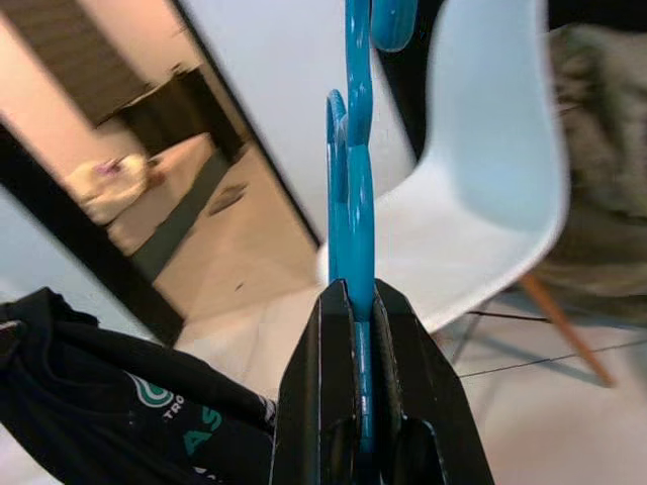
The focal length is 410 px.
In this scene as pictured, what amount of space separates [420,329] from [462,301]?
1.803 feet

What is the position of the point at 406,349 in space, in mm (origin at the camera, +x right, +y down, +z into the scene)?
(15, 20, 75)

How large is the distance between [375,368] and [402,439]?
1.6 cm

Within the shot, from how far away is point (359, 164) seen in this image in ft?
0.313

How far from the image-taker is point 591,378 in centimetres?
81.1

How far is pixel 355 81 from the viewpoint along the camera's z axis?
0.097 meters

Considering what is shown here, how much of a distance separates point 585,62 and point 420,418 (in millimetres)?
949

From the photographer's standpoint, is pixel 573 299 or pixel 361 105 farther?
pixel 573 299

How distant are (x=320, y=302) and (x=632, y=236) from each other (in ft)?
3.020

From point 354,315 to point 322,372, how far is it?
0.021 meters

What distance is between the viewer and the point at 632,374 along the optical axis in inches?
31.16

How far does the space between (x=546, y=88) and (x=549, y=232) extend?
20.5 centimetres

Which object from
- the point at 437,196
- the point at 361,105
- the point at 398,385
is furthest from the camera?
the point at 437,196

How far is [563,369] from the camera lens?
84.2cm

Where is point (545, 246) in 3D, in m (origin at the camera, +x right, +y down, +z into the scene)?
(0.328, 0.008, 0.602)

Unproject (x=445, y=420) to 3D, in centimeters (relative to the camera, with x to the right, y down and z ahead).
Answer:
(1.9, 2.8, 6.4)

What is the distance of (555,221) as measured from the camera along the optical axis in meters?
0.595

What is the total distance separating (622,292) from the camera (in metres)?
0.823

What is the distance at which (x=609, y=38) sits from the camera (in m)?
0.767

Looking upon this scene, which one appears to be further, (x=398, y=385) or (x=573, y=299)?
(x=573, y=299)

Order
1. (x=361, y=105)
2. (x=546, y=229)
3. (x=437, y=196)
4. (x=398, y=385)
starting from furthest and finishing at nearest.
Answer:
(x=437, y=196)
(x=546, y=229)
(x=361, y=105)
(x=398, y=385)

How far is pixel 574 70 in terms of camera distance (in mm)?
791

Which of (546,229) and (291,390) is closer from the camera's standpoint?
(291,390)
